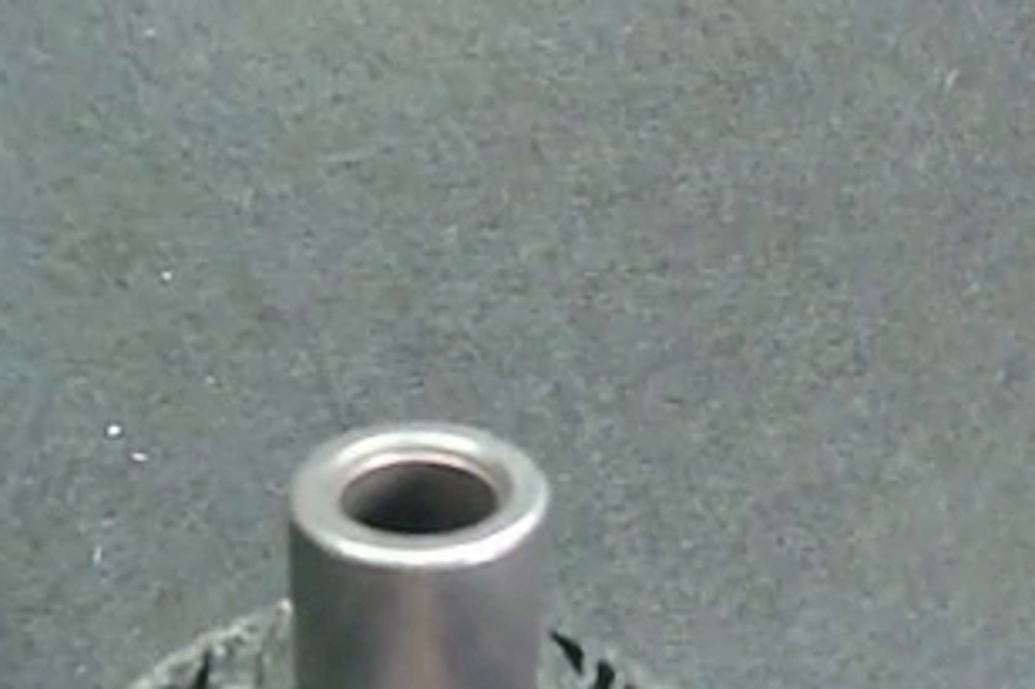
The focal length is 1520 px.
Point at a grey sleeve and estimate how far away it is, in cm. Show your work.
Pixel: (415, 636)
Edge pixels: (297, 677), (535, 677)
Span in pixels = 535 - 297 = 238 px
Actual span ≈ 1.8 cm
Distance from the camera = focal length * actual span / span in pixels = 1520 * 1.8 / 238 = 11.5 cm
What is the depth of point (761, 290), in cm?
20.8
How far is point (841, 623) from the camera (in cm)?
20.0
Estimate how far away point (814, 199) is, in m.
0.215
